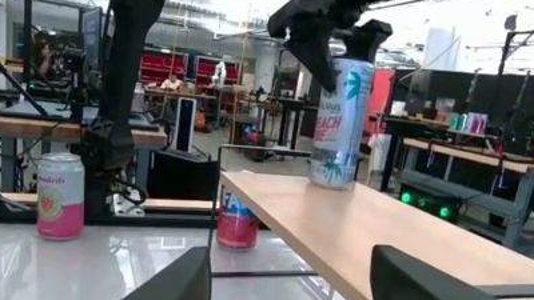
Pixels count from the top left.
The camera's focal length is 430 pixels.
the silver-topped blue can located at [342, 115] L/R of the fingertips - right
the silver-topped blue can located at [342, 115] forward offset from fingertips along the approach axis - 0.418 m
